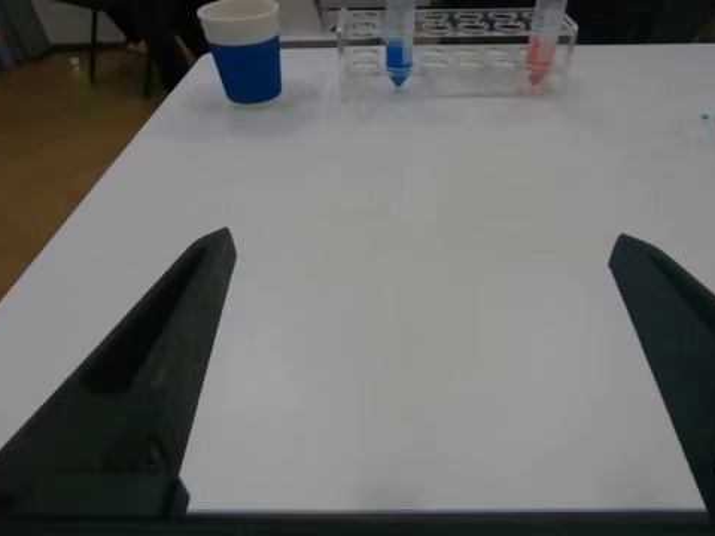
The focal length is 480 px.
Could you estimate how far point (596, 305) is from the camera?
289 millimetres

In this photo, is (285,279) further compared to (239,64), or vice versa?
(239,64)

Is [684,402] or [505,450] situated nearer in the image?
[684,402]

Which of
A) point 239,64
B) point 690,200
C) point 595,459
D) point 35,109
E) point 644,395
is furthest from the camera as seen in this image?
point 35,109

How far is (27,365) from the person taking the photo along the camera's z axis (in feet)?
0.918

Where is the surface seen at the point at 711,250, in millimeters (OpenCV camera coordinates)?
(245, -12, 318)

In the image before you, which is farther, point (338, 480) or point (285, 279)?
point (285, 279)

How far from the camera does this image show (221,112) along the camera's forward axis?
1.663 feet

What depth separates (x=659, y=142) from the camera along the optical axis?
427mm

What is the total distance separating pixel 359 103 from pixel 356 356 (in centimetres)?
32.6

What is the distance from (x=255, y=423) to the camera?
245mm

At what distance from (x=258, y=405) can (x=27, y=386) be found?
13.0cm

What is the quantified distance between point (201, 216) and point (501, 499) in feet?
0.935

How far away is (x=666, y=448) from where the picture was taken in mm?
222

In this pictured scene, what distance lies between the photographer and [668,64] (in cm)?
55.5

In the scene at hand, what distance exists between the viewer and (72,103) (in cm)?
230.1

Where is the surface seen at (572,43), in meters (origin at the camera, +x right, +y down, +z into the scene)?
(0.219, -0.228, 0.475)

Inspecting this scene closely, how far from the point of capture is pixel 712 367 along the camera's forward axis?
0.277 feet

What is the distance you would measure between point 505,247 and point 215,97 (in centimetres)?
37.3

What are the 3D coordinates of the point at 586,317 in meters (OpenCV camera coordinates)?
(0.138, 0.030, 0.283)

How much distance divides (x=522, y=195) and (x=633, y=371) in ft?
0.553

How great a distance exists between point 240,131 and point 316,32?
176.2cm

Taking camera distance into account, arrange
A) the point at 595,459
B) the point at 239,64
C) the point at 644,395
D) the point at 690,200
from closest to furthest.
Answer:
the point at 595,459
the point at 644,395
the point at 690,200
the point at 239,64
